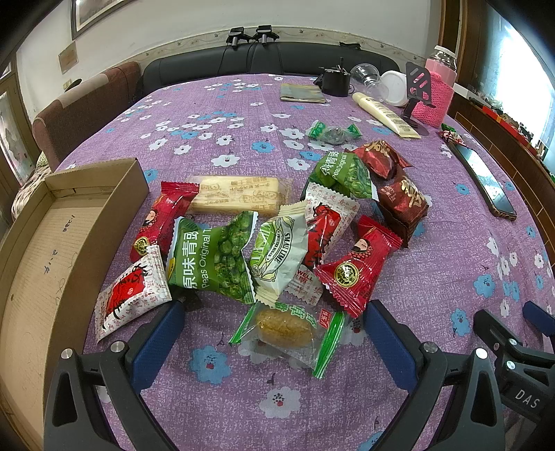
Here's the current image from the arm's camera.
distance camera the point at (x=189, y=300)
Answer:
Around 114 mm
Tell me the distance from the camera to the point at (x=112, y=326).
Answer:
Around 91 mm
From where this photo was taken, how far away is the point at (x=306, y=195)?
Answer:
Around 140 mm
